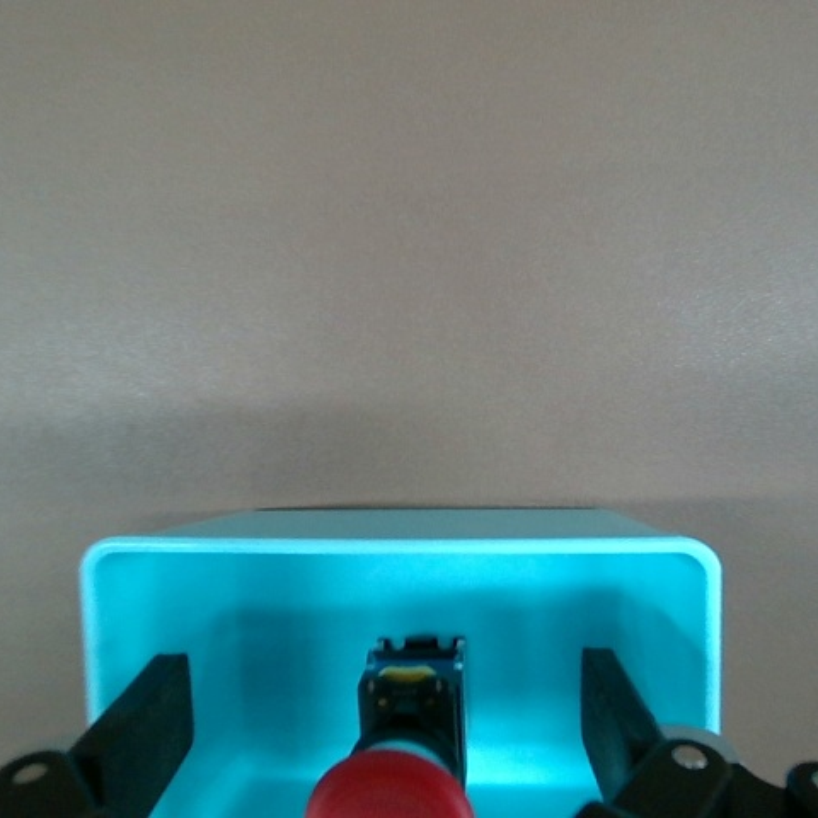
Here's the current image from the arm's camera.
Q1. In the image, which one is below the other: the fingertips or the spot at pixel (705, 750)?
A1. the spot at pixel (705, 750)

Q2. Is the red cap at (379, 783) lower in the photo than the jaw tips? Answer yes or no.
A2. yes

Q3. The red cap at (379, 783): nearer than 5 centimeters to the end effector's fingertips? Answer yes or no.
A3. yes

